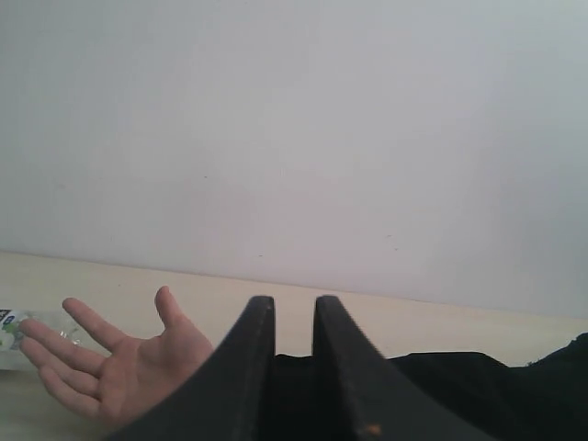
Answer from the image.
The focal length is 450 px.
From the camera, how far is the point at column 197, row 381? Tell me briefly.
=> Measured from the camera, the point at column 197, row 381 is 0.076 meters away.
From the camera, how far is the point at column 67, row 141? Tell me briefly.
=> Measured from the camera, the point at column 67, row 141 is 0.713 meters away.
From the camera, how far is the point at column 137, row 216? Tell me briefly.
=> Measured from the camera, the point at column 137, row 216 is 0.734 meters away.
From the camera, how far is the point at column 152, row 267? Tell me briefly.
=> Measured from the camera, the point at column 152, row 267 is 0.756 meters away.
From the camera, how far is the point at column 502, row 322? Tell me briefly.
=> Measured from the camera, the point at column 502, row 322 is 0.673 meters away.
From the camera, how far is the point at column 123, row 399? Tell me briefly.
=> Measured from the camera, the point at column 123, row 399 is 0.325 meters away.
